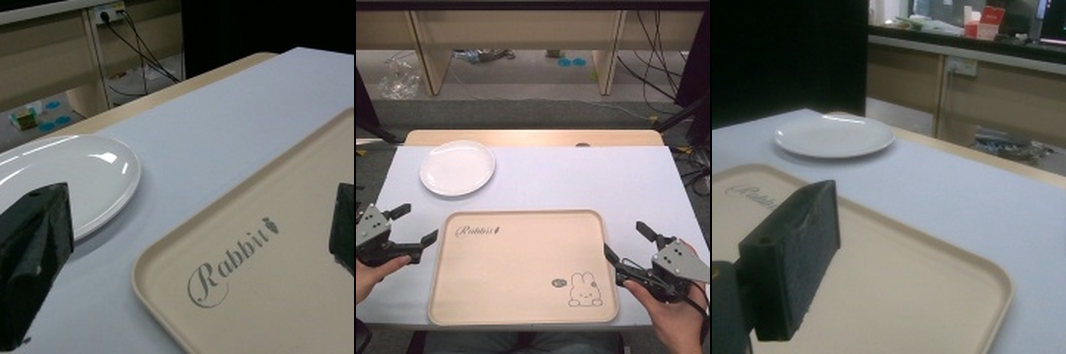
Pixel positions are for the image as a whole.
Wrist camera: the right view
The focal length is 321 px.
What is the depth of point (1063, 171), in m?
2.096
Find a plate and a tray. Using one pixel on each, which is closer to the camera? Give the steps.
Plate: at (835, 138), depth ≈ 55.5 cm
Tray: at (907, 288), depth ≈ 27.2 cm
Depths: 27.2 < 55.5
Closer to the camera: tray
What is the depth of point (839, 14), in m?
1.180
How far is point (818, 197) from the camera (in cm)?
8.5
